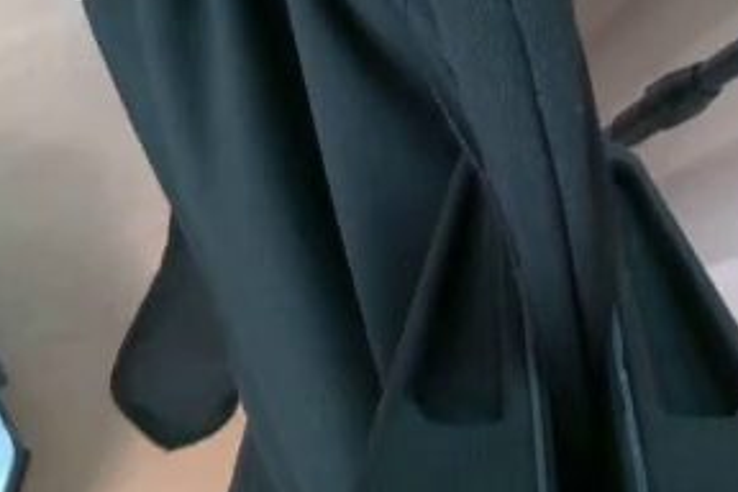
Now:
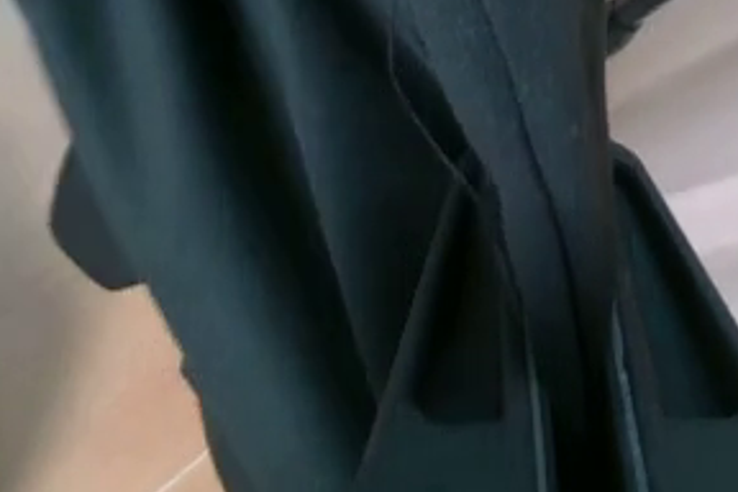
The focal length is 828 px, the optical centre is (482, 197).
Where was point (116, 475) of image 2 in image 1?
out of view
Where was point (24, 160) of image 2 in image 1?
[111, 192]
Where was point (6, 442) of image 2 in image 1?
[73, 463]
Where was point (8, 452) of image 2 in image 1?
[75, 473]
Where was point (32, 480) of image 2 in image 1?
out of view
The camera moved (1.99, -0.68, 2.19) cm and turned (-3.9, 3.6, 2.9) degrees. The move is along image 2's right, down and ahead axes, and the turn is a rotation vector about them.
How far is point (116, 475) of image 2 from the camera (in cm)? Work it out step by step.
Same point in image 1: out of view, so can't triangulate
Estimated depth ≈ 109.9 cm
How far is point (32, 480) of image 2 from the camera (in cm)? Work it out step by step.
Same point in image 1: out of view, so can't triangulate
Estimated depth ≈ 105.3 cm
